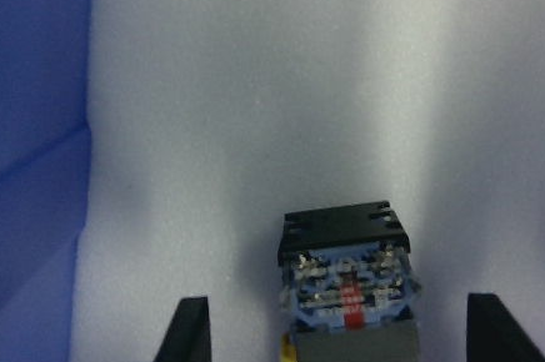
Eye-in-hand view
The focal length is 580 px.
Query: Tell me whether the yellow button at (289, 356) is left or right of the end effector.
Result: Relative to my fingers, the yellow button at (289, 356) is on my left.
